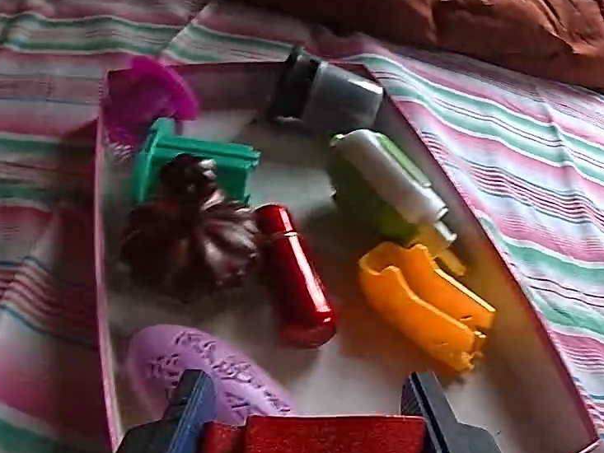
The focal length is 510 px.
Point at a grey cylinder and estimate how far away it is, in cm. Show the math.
Pixel: (325, 95)
Endpoints: (277, 81), (376, 117)
Size in pixels = √((376 − 277)² + (117 − 81)²) = 105 px
Real size ≈ 6.6 cm
Distance from the camera = focal length × real size / size in pixels = 510 × 6.6 / 105 = 32.1 cm
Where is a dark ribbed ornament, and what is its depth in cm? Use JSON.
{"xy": [192, 238], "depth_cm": 20.7}
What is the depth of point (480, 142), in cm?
37.7
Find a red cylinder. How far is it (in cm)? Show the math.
Pixel: (299, 275)
Endpoints: (266, 283), (316, 269)
Size in pixels = √((316 − 266)² + (283 − 269)²) = 52 px
Real size ≈ 2.3 cm
Distance from the camera = focal length × real size / size in pixels = 510 × 2.3 / 52 = 22.6 cm
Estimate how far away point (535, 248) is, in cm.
30.6
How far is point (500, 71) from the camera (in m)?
0.49
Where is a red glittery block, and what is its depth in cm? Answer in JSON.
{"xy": [320, 451], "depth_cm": 9.2}
